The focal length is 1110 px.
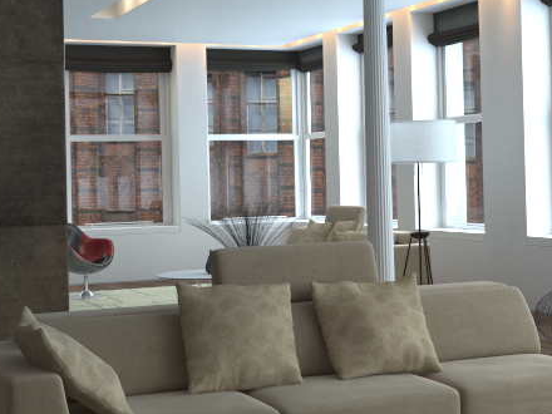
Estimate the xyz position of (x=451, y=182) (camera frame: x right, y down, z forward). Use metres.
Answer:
(1.86, -0.26, 11.75)

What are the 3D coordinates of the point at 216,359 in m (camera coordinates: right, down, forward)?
(-0.24, 0.61, 4.56)

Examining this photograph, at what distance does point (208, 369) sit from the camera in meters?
4.54

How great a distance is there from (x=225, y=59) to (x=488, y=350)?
10107 mm

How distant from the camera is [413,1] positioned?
11060 mm

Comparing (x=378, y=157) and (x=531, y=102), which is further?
(x=531, y=102)

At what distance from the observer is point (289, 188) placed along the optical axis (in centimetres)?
1528

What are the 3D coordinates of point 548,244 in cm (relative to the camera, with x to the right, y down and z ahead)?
(238, 32, 963)

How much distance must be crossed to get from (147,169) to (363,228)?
397 centimetres

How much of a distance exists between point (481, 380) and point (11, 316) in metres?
3.32

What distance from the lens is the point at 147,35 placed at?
13342 mm

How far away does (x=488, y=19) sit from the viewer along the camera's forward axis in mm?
10362

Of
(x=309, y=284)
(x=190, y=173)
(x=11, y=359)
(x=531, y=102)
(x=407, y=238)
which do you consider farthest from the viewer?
(x=190, y=173)

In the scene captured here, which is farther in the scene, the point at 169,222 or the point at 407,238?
the point at 169,222

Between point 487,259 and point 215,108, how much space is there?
18.0 feet

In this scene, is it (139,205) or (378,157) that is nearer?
(378,157)

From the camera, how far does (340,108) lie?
44.3 ft

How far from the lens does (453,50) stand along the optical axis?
11.7m

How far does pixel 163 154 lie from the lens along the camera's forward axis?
575 inches

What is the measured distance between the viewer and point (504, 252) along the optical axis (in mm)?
10265

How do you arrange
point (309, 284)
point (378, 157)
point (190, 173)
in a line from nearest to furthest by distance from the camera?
point (309, 284) < point (378, 157) < point (190, 173)

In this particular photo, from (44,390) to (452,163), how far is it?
27.3ft

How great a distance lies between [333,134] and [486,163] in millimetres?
3440
